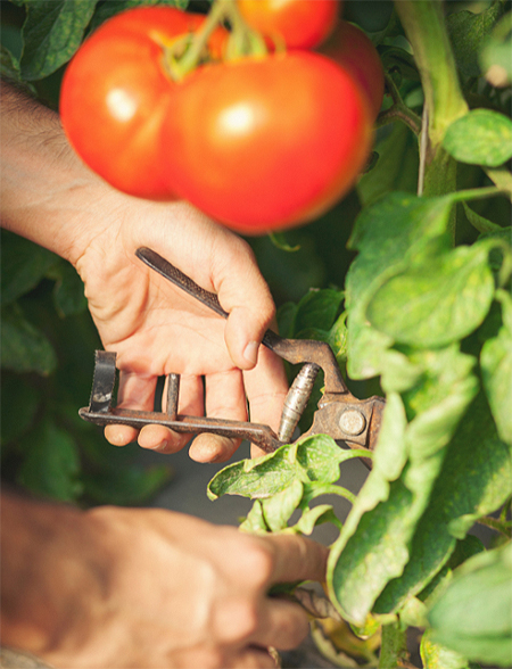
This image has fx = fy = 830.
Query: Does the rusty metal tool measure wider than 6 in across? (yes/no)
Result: no
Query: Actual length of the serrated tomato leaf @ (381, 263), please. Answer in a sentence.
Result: The span of the serrated tomato leaf @ (381, 263) along its longest direction is 3.3 in.
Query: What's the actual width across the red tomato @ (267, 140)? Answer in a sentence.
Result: To grasp the red tomato @ (267, 140), the gripper must open about 3.0 in.
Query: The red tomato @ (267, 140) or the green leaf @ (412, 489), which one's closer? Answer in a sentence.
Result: Measured from the camera, the closer of the green leaf @ (412, 489) and the red tomato @ (267, 140) is the red tomato.
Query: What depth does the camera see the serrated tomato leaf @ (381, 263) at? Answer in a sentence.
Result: From the viewpoint of this photo, the serrated tomato leaf @ (381, 263) is 14.6 in away.
